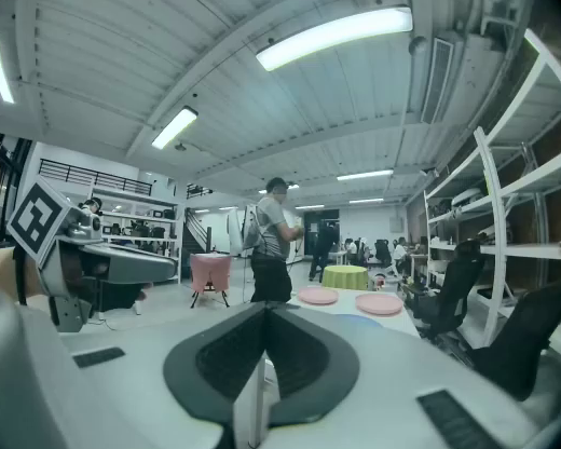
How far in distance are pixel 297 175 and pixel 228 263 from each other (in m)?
3.18

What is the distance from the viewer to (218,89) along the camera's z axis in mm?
1567

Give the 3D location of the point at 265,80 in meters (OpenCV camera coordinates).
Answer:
(-0.134, -1.688, 1.513)

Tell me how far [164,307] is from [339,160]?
4.47 metres

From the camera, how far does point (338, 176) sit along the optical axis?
3.58 metres

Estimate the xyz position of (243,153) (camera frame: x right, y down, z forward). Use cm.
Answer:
(-78.8, -153.3, 326.6)

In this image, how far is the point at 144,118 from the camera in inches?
68.71

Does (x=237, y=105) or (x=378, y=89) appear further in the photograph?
(x=237, y=105)

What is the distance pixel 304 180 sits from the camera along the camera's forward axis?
490.7cm

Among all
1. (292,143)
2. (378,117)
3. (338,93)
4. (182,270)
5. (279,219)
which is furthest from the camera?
(182,270)

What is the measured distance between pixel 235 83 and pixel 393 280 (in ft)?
11.72

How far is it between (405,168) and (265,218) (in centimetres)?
410.1

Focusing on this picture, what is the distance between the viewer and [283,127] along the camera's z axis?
8.049 feet

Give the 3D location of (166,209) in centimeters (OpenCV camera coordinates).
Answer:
(-263.0, -33.0, 322.9)

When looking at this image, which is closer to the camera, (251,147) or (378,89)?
(378,89)

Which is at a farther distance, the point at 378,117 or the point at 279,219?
the point at 378,117

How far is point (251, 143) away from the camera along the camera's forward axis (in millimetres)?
2867

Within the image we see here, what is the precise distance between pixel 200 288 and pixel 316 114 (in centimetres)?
314.8

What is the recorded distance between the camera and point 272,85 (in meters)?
1.60

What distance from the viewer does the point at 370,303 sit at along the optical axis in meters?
0.80

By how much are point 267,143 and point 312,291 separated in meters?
2.77

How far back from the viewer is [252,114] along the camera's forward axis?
2.12 metres

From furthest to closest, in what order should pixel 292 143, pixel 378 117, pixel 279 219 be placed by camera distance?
pixel 292 143 → pixel 378 117 → pixel 279 219
